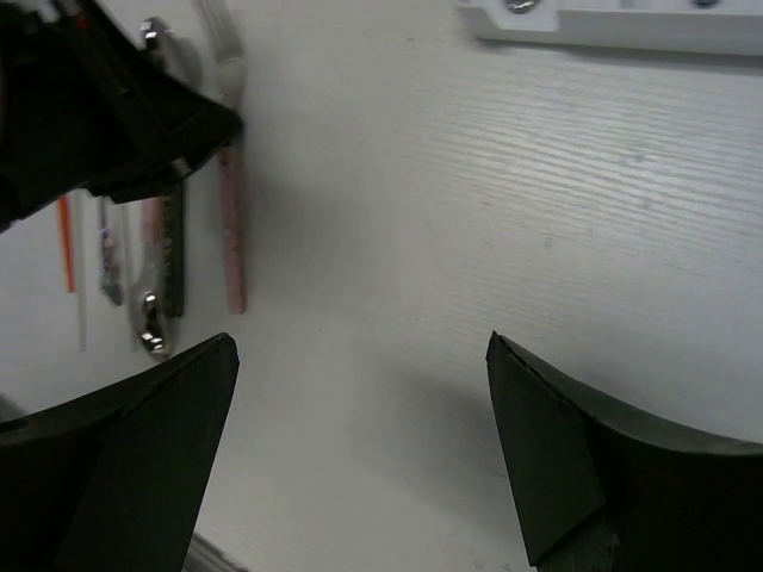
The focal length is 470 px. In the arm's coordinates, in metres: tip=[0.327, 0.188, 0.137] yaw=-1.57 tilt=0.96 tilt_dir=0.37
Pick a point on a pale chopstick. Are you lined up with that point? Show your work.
Pale chopstick: at (81, 298)
Where the gripper would land if lowered straight down: (472, 319)
Offset right in the image ~ -0.357 m
Offset up in the image ~ 0.003 m
Image right, in the arm's axes = (cos(yaw), sin(yaw)) = (cos(-1.57), sin(-1.57)) = (0.001, -1.000)
Image up, in the arm's axes = (-sin(yaw), cos(yaw)) = (1.000, 0.001)
Move = offset right * image right + offset up * image up = -0.357 * (0.001, -1.000) + 0.003 * (1.000, 0.001) = (0.003, 0.357) m
New position = tip + move = (0.327, 0.188) + (0.003, 0.357) = (0.330, 0.545) m
Length of the move = sqrt(0.003**2 + 0.357**2) = 0.357 m
Lined up (within 0.02 m)? 0.357 >= 0.02, so no
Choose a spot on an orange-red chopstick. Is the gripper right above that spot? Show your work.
Orange-red chopstick: at (67, 244)
Where the gripper would land if lowered straight down: (472, 319)
Offset right in the image ~ -0.373 m
Offset up in the image ~ 0.051 m
Image right, in the arm's axes = (cos(yaw), sin(yaw)) = (cos(-1.57), sin(-1.57)) = (0.001, -1.000)
Image up, in the arm's axes = (-sin(yaw), cos(yaw)) = (1.000, 0.001)
Move = offset right * image right + offset up * image up = -0.373 * (0.001, -1.000) + 0.051 * (1.000, 0.001) = (0.051, 0.373) m
New position = tip + move = (0.327, 0.188) + (0.051, 0.373) = (0.378, 0.561) m
Length of the move = sqrt(0.051**2 + 0.373**2) = 0.376 m
Lined up (within 0.02 m)? 0.376 >= 0.02, so no
